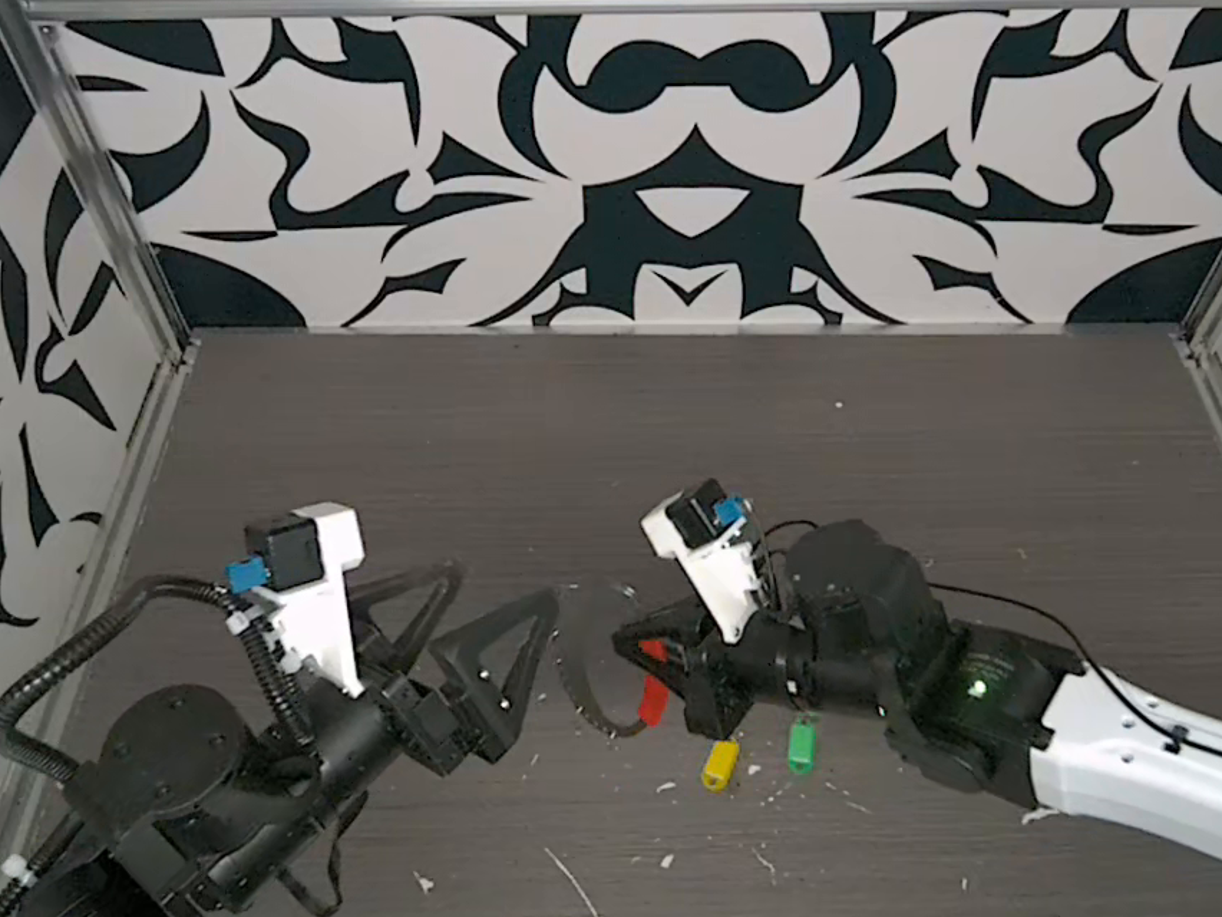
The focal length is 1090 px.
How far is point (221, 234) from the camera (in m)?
1.138
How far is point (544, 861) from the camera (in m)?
0.865
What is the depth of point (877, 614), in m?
0.565
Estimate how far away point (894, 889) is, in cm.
85.4
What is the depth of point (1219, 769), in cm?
49.4
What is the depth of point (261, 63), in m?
1.020
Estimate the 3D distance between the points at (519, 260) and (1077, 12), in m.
0.603
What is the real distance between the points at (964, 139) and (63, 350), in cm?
92.1
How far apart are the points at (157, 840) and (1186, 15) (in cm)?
104.7
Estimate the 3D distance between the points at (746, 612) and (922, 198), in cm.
64.9
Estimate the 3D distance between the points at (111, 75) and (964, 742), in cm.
96.1
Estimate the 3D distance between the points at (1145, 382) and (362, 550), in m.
1.006
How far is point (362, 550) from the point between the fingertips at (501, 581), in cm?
10.1
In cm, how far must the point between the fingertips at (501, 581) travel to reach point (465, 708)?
10.5
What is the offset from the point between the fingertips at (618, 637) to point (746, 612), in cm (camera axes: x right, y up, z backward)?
7.9, 2.9, 7.2
